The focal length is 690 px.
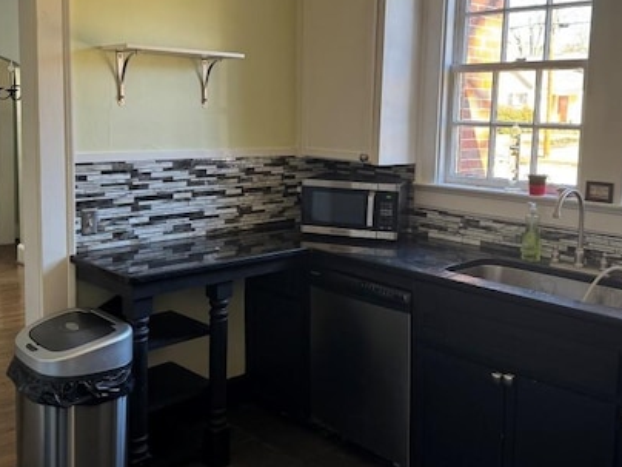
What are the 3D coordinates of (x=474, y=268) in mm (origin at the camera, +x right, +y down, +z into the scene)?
(700, 149, 2974)

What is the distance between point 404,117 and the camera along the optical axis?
3.30 metres

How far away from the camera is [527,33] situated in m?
3.04

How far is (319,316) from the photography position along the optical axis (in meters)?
3.14

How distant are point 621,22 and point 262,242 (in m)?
1.76

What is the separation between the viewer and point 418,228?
3.46m

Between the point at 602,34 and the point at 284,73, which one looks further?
the point at 284,73

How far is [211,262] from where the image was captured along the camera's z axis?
9.01 feet

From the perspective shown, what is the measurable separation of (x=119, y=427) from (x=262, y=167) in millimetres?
1506

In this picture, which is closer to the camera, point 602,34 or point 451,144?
point 602,34

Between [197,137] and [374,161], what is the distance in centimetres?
84

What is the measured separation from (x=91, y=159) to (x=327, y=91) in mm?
1200

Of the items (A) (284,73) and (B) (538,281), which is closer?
(B) (538,281)

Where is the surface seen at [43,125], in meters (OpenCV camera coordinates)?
(-1.05, -0.43, 2.71)

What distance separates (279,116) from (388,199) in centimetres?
77

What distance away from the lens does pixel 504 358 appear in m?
2.47

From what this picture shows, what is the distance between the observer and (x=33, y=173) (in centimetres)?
275

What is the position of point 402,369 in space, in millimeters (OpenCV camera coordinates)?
(368, 541, 2829)

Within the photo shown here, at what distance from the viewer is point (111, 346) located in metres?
2.42

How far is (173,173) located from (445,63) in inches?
54.7

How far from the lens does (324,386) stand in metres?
3.18
